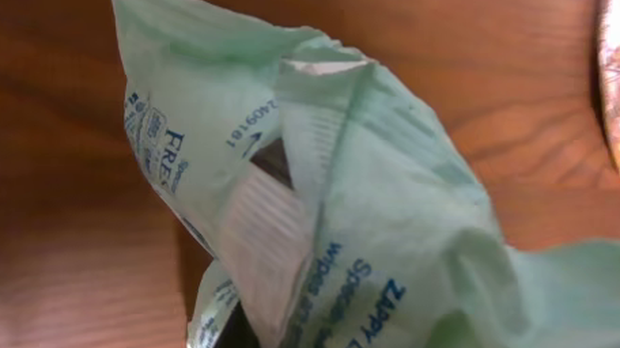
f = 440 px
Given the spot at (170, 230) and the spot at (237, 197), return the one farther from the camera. The spot at (170, 230).
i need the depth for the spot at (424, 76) Roughly 21.0 centimeters.
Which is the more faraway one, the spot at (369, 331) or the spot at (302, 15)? The spot at (302, 15).
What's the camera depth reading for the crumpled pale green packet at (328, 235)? Roughly 6.7 centimeters.
